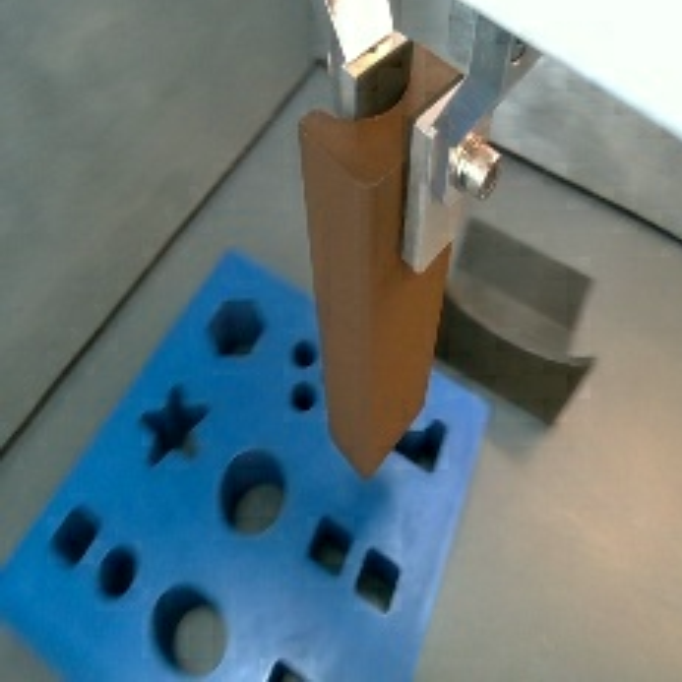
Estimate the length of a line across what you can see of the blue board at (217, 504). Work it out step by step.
Actual span ≈ 22.4 cm
Opposite edges: (101, 435), (423, 627)
Apparent span = √((423 − 101)² + (627 − 435)²) = 375 px
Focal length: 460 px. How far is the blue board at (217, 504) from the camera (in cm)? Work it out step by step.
Distance = focal length × actual span / apparent span = 460 × 22.4 / 375 = 27.5 cm
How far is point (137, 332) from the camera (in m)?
0.399
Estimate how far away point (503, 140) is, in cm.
53.4
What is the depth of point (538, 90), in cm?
50.3
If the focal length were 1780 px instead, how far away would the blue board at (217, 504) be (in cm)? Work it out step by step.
Distance = focal length × actual span / apparent span = 1780 × 22.4 / 375 = 106.3 cm
